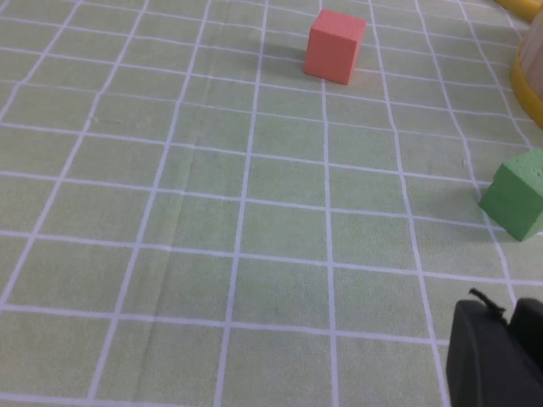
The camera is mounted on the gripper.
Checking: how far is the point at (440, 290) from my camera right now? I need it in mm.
269 mm
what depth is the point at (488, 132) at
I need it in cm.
37.4 cm
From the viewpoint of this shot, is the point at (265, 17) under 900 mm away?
yes
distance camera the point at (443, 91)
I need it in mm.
409 mm
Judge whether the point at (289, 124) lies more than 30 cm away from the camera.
yes
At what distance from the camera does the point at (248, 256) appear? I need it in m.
0.270 m
